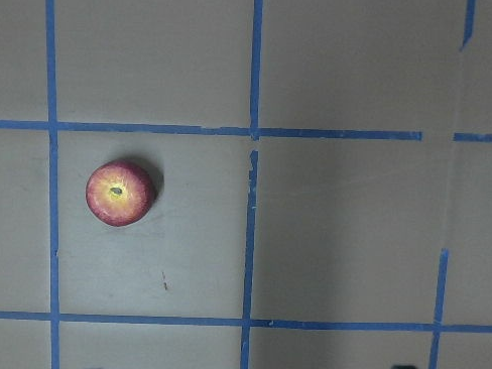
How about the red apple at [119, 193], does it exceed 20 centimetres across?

No

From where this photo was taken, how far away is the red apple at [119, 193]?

~50 centimetres

